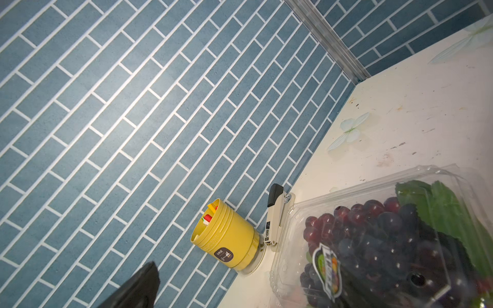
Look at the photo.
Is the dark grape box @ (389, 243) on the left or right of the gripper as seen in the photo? Right, as far as I can tell.
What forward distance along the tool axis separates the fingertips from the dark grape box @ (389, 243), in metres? About 0.039 m, forward only.
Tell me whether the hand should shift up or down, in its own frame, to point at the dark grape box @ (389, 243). Move the gripper down.
